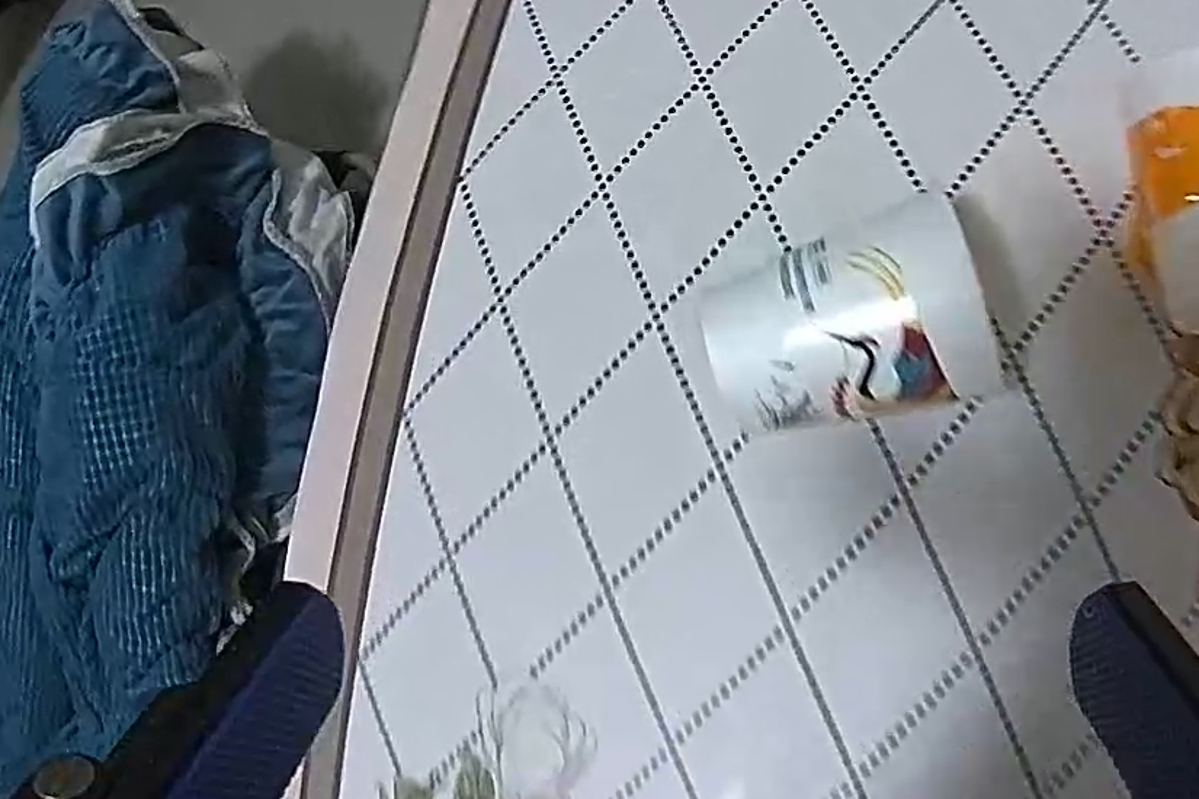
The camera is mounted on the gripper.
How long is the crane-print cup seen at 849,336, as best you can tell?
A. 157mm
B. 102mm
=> B. 102mm
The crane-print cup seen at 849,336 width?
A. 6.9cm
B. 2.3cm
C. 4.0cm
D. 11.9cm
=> A. 6.9cm
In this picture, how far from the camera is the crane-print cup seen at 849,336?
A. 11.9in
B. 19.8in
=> A. 11.9in
